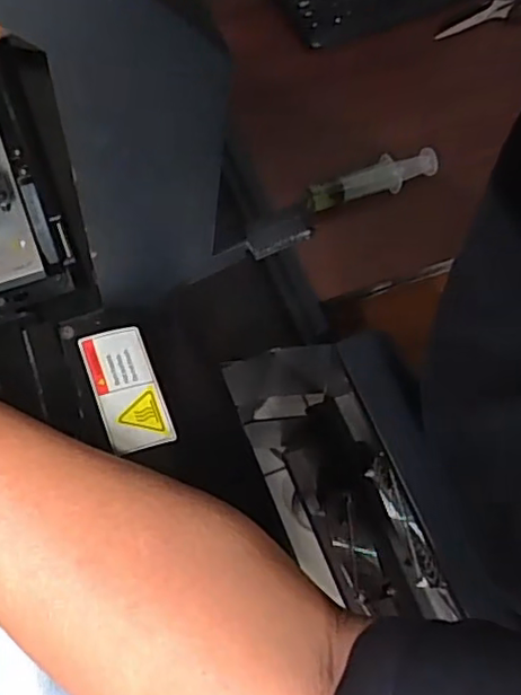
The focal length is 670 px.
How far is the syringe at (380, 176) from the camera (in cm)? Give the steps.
Opposite edges: (306, 195), (439, 163)
Real span ≈ 15.8 cm
Apparent span = √((439 - 306)² + (195 - 163)²) = 137 px
Depth = focal length × real span / apparent span = 670 × 15.8 / 137 = 77.3 cm
